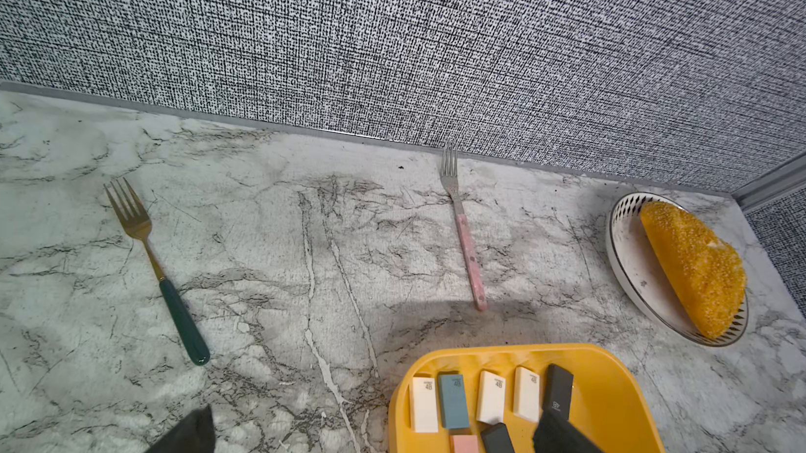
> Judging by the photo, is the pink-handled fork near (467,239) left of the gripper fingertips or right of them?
right
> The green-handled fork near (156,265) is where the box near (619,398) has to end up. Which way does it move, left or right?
left
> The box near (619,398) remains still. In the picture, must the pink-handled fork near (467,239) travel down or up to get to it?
down
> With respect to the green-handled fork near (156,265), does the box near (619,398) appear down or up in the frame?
down
